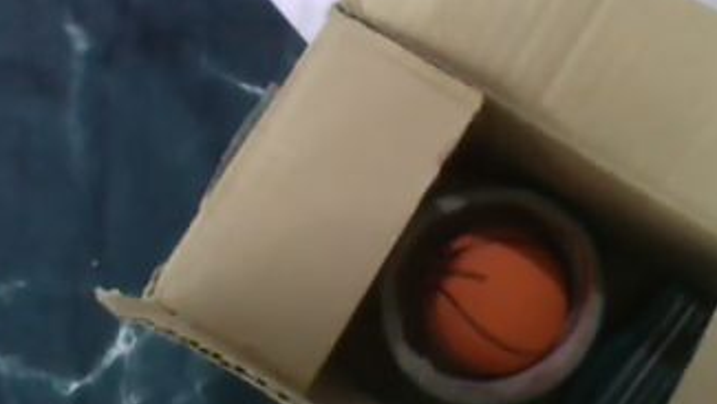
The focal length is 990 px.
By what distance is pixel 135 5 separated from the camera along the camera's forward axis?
45.4 cm

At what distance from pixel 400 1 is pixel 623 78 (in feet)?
0.228

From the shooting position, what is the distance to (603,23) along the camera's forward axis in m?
0.281

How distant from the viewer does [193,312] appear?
29.7 cm

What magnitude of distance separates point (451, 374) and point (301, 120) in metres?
0.134

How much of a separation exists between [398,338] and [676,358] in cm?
11.2

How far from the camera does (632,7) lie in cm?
27.7

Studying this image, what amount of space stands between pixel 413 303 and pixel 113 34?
186mm

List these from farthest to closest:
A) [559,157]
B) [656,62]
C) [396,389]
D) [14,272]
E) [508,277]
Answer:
[14,272], [396,389], [508,277], [559,157], [656,62]

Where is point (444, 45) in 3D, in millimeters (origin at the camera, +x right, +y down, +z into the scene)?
(26, -47, 298)

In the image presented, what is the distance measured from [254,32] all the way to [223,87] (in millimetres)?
28

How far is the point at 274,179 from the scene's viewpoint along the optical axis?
0.985ft

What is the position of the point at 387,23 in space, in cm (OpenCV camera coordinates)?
(0.9, -5.4, 30.2)

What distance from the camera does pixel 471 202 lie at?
0.372 meters

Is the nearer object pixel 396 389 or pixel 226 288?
pixel 226 288

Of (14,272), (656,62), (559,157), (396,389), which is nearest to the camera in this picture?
(656,62)

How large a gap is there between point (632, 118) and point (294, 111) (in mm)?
100

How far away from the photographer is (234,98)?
449mm

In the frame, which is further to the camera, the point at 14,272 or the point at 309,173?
the point at 14,272

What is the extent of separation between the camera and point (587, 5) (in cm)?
28.1

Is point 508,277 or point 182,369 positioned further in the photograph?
point 182,369

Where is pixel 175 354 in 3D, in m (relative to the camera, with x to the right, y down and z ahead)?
(-0.080, 0.067, 0.442)

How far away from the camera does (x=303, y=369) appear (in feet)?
0.960
